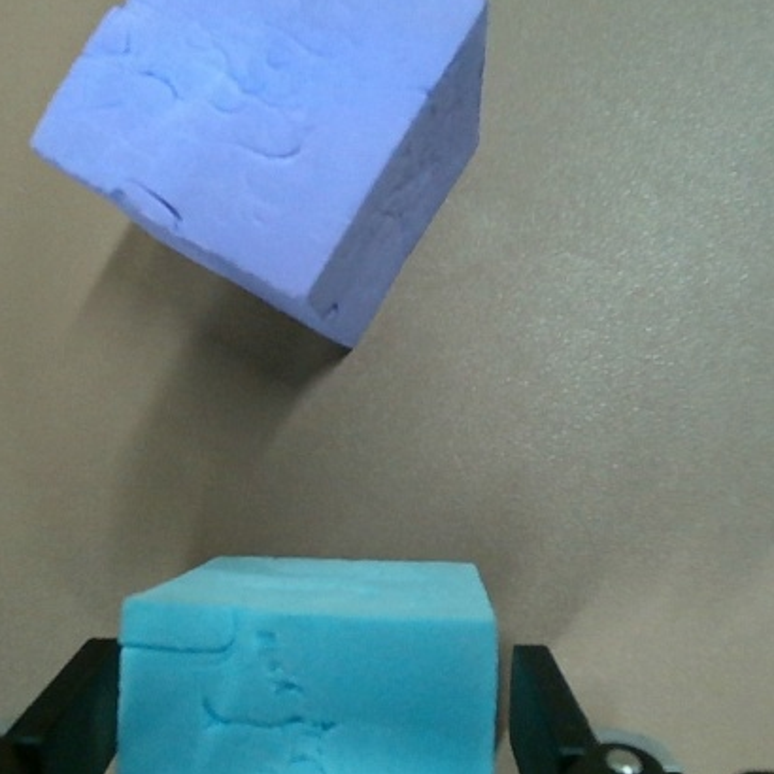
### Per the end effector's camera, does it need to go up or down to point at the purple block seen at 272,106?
Up

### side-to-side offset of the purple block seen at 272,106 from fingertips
Left 5 mm

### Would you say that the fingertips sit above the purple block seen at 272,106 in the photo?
No

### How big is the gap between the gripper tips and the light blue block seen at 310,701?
Around 52 mm

